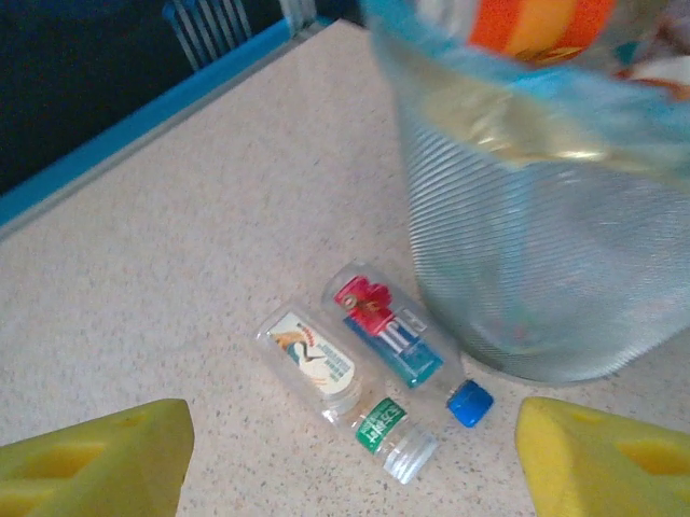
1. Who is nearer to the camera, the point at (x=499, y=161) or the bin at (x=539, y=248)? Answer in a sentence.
The point at (x=499, y=161) is in front.
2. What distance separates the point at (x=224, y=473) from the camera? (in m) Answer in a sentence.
The camera is 0.342 m from the point at (x=224, y=473).
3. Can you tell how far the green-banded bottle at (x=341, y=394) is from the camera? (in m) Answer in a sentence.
The camera is 0.307 m from the green-banded bottle at (x=341, y=394).
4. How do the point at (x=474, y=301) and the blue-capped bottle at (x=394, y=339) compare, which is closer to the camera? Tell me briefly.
Should be the point at (x=474, y=301).
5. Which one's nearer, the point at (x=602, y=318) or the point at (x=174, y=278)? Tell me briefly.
Going with the point at (x=602, y=318).
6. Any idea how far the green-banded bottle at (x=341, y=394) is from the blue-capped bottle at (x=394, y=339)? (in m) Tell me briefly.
About 0.058 m, straight-line.
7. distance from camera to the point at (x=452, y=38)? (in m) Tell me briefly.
Close to 0.136 m.
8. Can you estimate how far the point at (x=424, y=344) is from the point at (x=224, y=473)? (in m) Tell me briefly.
~0.194 m
